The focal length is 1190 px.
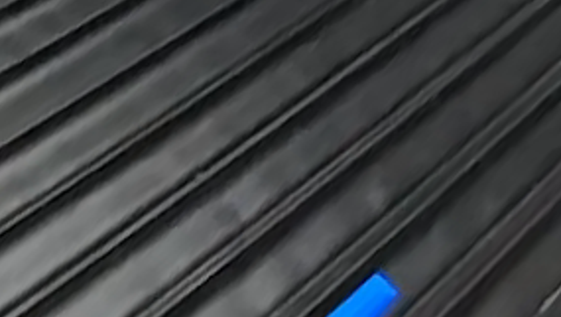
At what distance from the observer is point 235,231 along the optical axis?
0.556 m

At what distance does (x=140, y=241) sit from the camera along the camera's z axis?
561 mm

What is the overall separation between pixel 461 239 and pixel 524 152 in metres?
0.066

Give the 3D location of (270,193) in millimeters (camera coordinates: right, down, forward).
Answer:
(-5, 17, 571)

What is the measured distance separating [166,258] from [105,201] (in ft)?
0.164

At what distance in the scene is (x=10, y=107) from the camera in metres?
0.629

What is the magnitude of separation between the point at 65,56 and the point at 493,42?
0.234 meters

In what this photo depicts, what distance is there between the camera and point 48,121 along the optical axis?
24.45 inches

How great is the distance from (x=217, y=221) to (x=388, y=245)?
0.266 ft

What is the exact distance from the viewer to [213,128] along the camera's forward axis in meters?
0.615

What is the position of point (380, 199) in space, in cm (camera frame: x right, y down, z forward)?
(4.8, 2.0, 57.1)

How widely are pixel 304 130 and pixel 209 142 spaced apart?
4.9 cm

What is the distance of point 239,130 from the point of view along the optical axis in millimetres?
614

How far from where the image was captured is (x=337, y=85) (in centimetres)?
62.6

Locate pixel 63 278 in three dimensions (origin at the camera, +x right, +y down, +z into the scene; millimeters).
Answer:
(-97, 54, 546)

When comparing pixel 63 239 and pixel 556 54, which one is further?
pixel 556 54

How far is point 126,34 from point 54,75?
0.047 meters

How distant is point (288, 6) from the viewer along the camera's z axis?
67.8 centimetres

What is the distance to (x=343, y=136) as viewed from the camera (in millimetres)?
600

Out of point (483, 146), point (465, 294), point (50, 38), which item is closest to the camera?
point (465, 294)

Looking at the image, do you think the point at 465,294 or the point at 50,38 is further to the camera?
the point at 50,38

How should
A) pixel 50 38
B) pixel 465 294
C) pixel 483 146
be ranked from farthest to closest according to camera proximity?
1. pixel 50 38
2. pixel 483 146
3. pixel 465 294
